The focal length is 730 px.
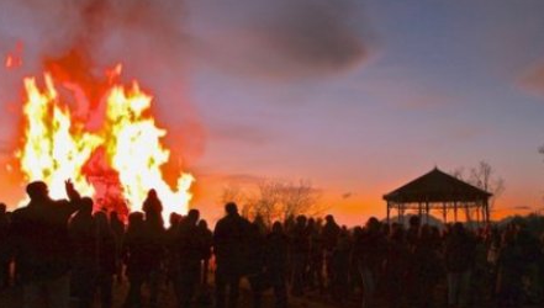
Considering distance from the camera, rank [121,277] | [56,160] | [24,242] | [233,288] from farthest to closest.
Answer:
[56,160]
[121,277]
[233,288]
[24,242]

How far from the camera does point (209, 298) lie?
54.1ft

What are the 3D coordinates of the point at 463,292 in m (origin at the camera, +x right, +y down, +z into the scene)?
(4.65, 3.38, 17.91)

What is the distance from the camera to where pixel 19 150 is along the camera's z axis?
85.6 feet

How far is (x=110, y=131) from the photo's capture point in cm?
2778

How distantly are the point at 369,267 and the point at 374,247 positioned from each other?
1.44ft

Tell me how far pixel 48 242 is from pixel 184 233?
5.99m

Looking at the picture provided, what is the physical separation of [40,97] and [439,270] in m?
16.7

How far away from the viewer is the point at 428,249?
1677cm

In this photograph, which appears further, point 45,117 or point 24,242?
point 45,117

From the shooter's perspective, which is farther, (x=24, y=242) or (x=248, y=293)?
(x=248, y=293)

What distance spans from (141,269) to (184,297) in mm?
2238

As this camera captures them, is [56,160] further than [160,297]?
Yes

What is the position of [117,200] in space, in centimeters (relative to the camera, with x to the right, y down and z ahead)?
(-562, 169, 2635)

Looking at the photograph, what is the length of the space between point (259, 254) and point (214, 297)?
3944 mm

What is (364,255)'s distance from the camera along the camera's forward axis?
49.4 feet

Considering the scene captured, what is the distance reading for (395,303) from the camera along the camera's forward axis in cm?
1549

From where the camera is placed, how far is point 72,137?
26.7 meters

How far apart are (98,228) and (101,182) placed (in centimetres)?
1527

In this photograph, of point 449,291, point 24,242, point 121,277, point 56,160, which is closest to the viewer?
point 24,242

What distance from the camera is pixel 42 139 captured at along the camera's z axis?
26208 mm

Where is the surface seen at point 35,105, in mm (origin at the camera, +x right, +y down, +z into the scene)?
(-8758, -1799, 26589)

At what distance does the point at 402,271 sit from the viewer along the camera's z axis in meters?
16.1
